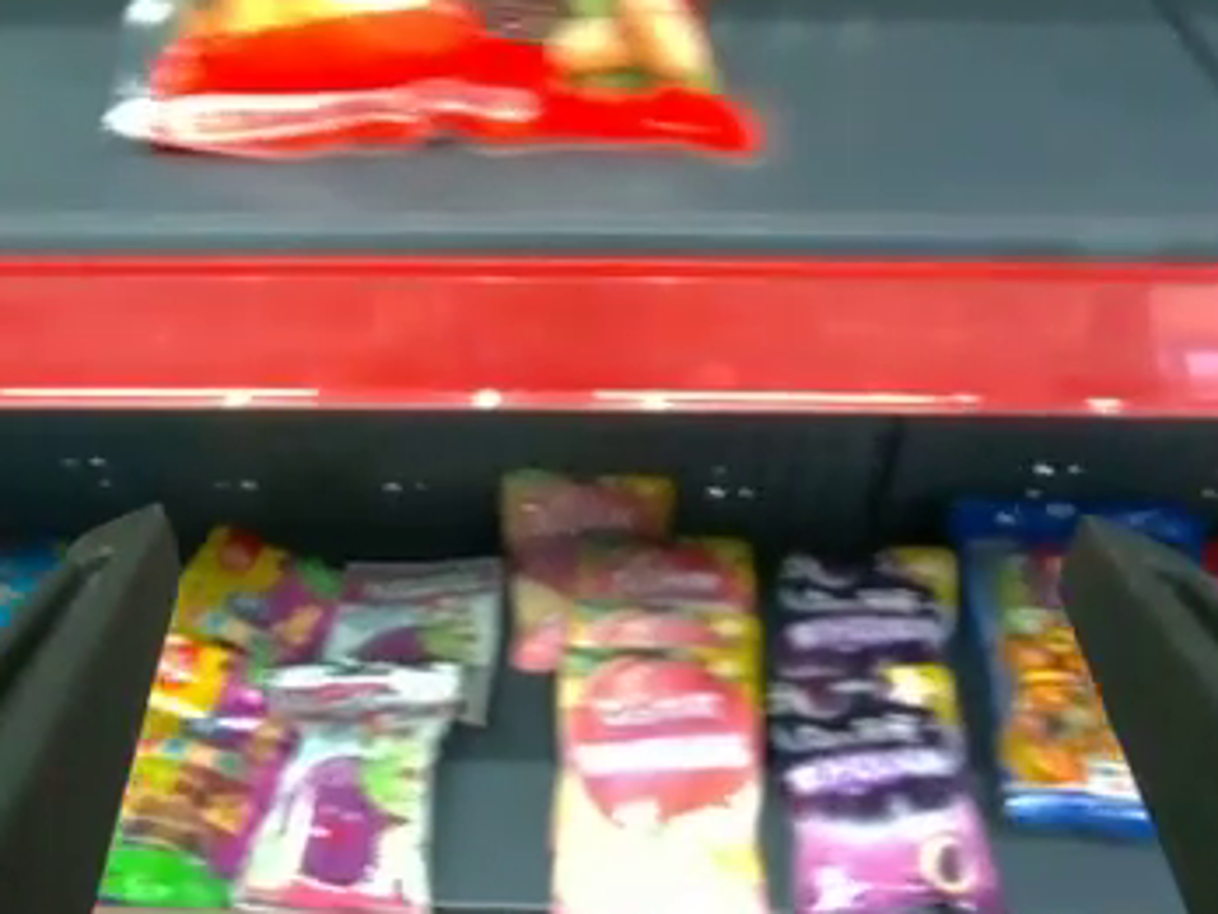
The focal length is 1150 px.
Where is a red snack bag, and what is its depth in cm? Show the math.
Pixel: (327, 54)
Edge pixels: (148, 56), (712, 56)
Apparent size = 712 − 148 = 564 px
Actual size ≈ 16.7 cm
Distance = focal length × actual size / apparent size = 1150 × 16.7 / 564 = 34.1 cm
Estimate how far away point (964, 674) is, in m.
0.710
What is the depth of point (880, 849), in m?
0.634
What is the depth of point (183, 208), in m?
0.319
